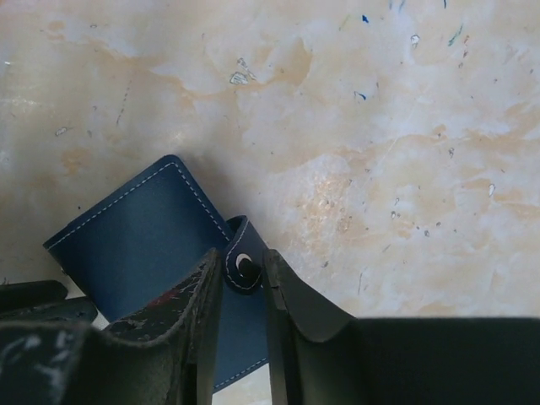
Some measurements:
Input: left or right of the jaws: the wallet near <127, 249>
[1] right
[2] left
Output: 2
